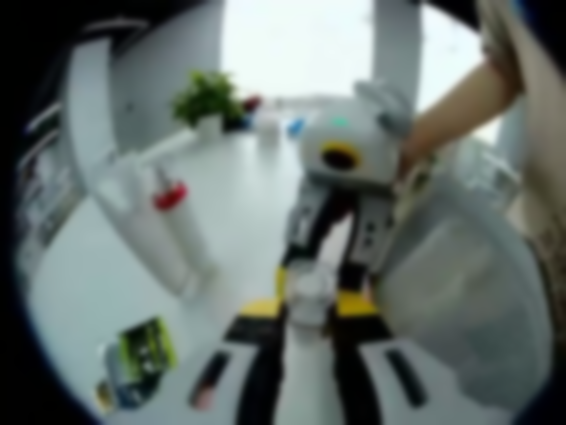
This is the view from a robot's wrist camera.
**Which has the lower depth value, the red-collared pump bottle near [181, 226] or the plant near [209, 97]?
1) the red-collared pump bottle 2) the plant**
1

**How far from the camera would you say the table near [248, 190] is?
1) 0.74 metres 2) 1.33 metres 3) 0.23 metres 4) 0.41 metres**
4

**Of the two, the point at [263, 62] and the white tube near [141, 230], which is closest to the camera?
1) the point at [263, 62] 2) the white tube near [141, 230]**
2

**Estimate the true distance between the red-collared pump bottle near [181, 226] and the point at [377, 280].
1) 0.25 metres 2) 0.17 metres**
1

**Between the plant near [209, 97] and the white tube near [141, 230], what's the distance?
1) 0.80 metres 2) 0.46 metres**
1

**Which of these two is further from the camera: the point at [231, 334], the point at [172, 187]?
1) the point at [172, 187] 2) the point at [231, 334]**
1

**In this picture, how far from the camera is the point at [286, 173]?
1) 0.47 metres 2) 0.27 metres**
1

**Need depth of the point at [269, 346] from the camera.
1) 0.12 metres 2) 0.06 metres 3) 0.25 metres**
2

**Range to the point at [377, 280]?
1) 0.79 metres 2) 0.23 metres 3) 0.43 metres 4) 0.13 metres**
2

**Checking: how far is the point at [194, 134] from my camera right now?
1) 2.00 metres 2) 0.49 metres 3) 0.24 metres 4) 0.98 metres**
4

